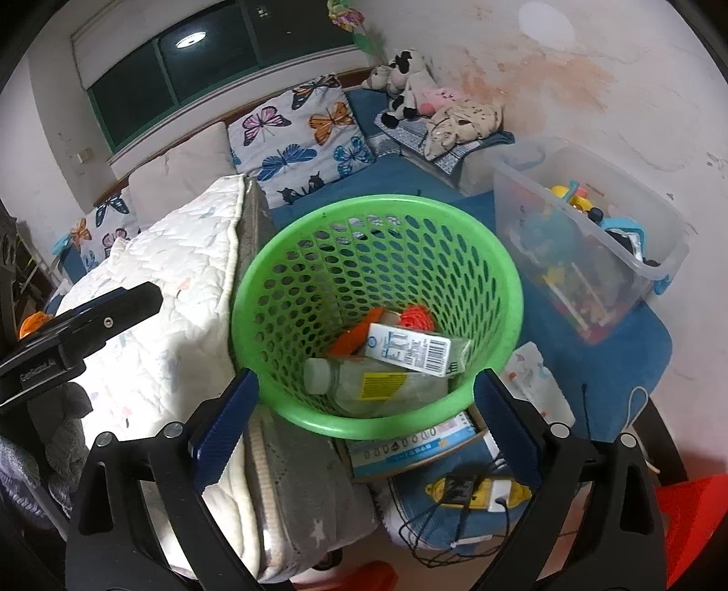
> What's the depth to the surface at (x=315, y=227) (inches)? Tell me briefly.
Depth: 13.0 inches.
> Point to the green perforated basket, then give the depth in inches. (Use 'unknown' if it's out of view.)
(x=377, y=291), 16.9 inches
